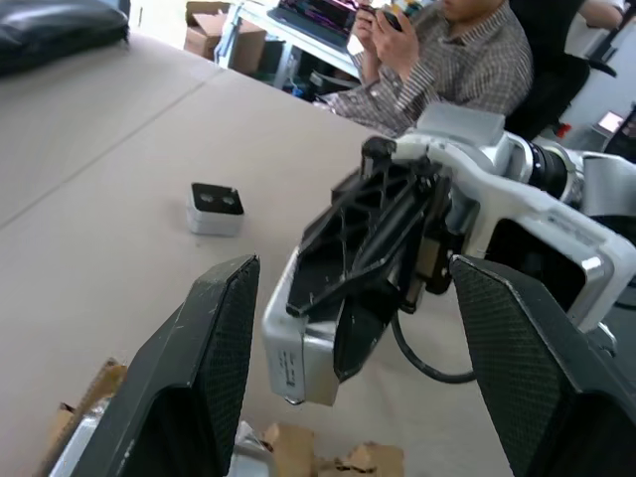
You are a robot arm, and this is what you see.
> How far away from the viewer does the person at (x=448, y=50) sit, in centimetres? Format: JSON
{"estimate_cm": 96}
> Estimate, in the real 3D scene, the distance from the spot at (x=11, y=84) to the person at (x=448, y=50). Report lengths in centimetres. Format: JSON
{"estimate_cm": 92}
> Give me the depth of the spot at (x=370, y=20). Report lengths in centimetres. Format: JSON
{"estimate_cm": 101}
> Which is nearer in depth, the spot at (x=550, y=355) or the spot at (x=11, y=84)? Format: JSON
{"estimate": "spot at (x=550, y=355)"}
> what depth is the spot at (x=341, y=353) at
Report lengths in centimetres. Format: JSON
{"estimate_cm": 11}
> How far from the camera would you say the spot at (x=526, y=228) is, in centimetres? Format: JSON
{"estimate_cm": 15}
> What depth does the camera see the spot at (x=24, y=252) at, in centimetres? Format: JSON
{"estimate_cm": 23}
